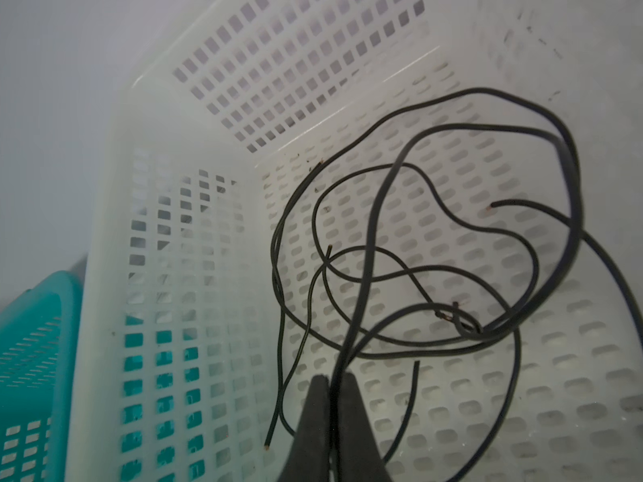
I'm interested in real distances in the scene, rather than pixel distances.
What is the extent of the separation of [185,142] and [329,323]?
0.548ft

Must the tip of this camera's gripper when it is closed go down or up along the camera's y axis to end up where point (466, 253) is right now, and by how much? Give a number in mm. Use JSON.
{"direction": "up", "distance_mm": 41}

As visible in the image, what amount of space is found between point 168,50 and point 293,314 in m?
0.183

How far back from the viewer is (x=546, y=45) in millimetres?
120

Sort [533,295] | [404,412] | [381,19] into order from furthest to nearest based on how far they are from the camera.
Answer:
1. [381,19]
2. [404,412]
3. [533,295]

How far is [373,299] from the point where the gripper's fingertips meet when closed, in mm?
82

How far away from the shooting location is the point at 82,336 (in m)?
0.136

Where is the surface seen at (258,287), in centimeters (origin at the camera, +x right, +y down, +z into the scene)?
(-4.7, 3.2, 20.8)

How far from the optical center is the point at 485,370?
137mm

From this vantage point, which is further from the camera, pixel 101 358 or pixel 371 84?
pixel 371 84

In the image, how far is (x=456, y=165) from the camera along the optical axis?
0.537 ft

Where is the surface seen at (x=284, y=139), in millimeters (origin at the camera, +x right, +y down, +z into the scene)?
(-32, -83, 235)

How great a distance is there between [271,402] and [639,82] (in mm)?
227

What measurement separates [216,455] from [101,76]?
0.235 m

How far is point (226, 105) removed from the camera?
0.208 m

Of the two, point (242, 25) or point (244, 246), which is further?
point (244, 246)

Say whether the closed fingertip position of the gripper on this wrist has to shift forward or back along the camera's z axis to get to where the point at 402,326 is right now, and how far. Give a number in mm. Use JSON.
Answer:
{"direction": "forward", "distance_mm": 63}

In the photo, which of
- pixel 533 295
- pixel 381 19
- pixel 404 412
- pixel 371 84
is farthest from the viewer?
pixel 371 84

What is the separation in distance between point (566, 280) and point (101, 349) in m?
0.224

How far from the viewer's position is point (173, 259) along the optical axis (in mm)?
172

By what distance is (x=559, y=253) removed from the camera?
12.9 centimetres

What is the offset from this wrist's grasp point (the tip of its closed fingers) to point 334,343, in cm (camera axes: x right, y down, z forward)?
(0.6, 1.3, 7.9)

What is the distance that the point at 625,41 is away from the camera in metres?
0.091

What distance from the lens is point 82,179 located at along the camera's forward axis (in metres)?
0.241

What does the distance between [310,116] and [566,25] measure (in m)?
0.160

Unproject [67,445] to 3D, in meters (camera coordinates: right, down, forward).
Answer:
(-0.114, 0.086, 0.128)

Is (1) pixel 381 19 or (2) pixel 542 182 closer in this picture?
(2) pixel 542 182
